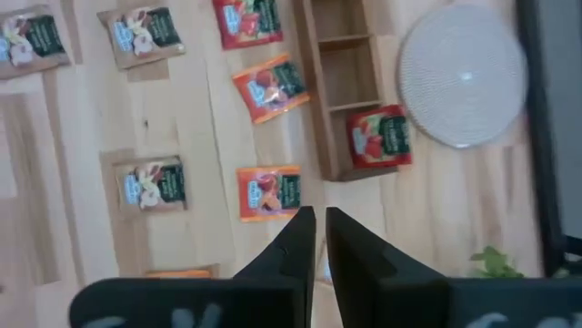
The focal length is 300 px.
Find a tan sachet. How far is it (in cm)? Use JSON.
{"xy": [146, 42], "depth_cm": 33.8}
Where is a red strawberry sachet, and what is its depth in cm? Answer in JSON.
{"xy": [376, 127], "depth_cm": 33.9}
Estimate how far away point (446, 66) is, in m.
0.404
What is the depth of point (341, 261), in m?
0.084
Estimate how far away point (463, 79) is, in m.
0.409
